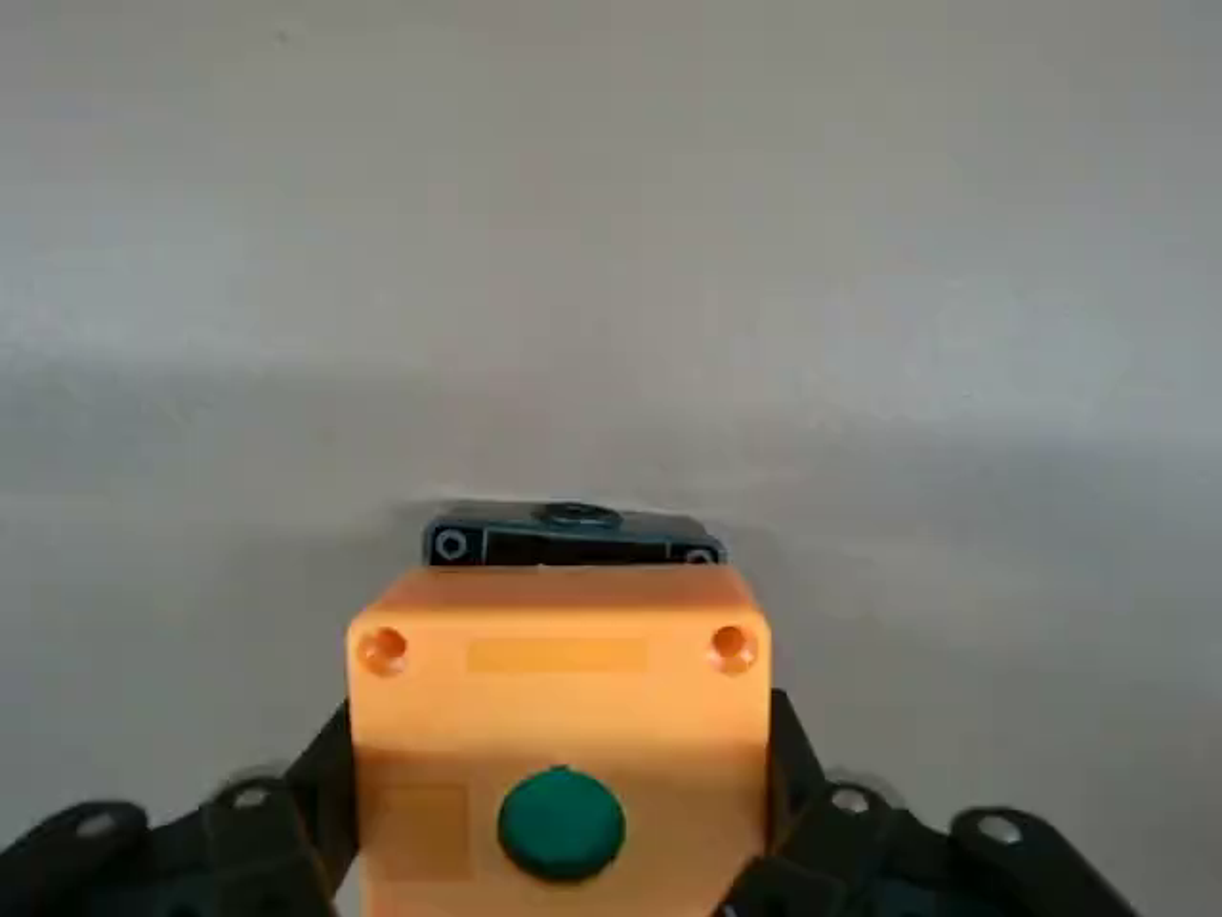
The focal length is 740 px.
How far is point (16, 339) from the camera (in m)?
0.18
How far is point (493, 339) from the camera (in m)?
0.19
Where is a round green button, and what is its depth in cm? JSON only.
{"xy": [562, 820], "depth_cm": 12.4}
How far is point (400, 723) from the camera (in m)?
0.12
